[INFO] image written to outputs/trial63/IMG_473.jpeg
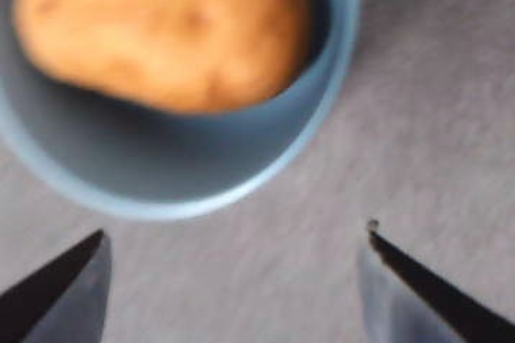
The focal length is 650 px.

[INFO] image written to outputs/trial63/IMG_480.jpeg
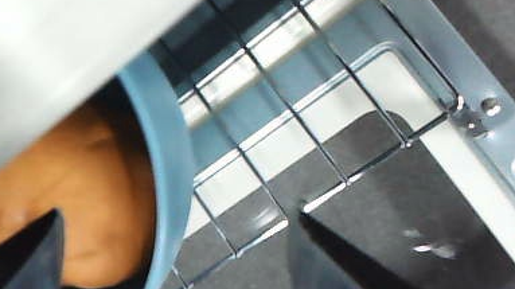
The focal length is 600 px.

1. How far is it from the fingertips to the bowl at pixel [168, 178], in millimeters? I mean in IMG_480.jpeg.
Approximately 20 millimeters.
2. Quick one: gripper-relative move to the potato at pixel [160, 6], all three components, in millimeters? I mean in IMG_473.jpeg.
22 millimeters left / 38 millimeters up / 60 millimeters forward.
